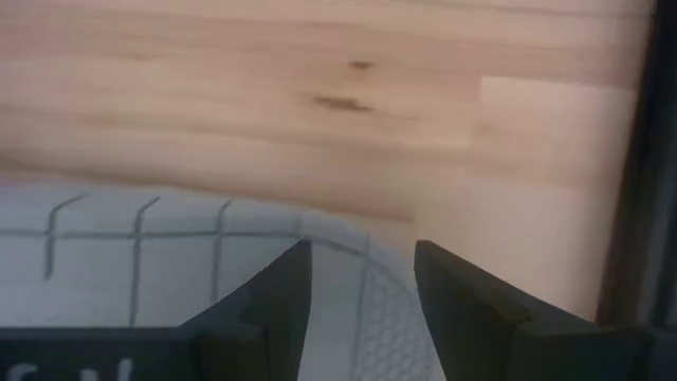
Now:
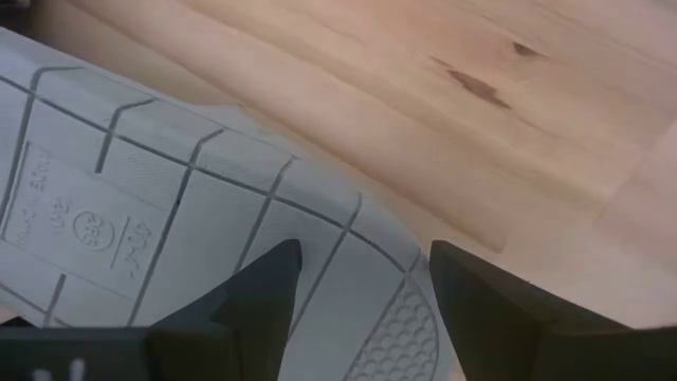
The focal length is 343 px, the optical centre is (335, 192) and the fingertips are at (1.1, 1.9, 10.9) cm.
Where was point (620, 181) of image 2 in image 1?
[468, 131]
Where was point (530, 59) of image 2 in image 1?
[370, 70]
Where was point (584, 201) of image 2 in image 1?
[452, 158]
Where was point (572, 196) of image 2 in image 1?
[443, 157]
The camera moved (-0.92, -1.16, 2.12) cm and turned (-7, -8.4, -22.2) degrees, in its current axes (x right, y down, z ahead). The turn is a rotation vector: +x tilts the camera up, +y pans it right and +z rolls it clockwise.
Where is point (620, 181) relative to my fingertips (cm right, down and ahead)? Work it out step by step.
In image 1: (468, 131)
Lens distortion: small
Corrected for the turn = (468, 131) rotated by (7, 8.4, 22.2) degrees = (556, 152)
Shift in x = 556 - 620 = -64 px
Pixels from centre = 556 - 335 = 221 px
Depth = (focal length · move right - pixels from centre · move ahead) / shift = (343 · (-0.92) - 221 · 2.12) / (-64) = (-315.56 - 468.52) / (-64) = -784.08 / (-64) = 12.3 cm
Right of the camera ≈ 10.4 cm
Down from the camera ≈ -0.4 cm
Offset = (right, down, depth) - fingertips = (10.4, -0.4, 12.3) - (1.1, 1.9, 10.9) = (9.3, -2.3, 1.4) cm
Would closing now pinch that exact spot? no
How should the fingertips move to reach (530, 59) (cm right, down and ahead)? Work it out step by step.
In image 1: (370, 70)
Lens distortion: small
Corrected for the turn = (370, 70) rotated by (7, 8.4, 22.2) degrees = (480, 51)
Shift in x = 480 - 530 = -50 px
Pixels from centre = 480 - 335 = 145 px
Depth = (focal length · move right - pixels from centre · move ahead) / shift = (343 · (-0.92) - 145 · 2.12) / (-50) = (-315.56 - 307.4) / (-50) = -622.96 / (-50) = 12.5 cm
Right of the camera = (x - centre x) · depth / focal length = (530 - 335) · 12.5 / 343 = 7.1 cm
Down from the camera = (y - centre y) · depth / focal length = (59 - 192) · 12.5 / 343 = -4.8 cm
Offset = (right, down, depth) - fingertips = (7.1, -4.8, 12.5) - (1.1, 1.9, 10.9) = (6.0, -6.7, 1.6) cm
Would closing now pinch that exact spot? no
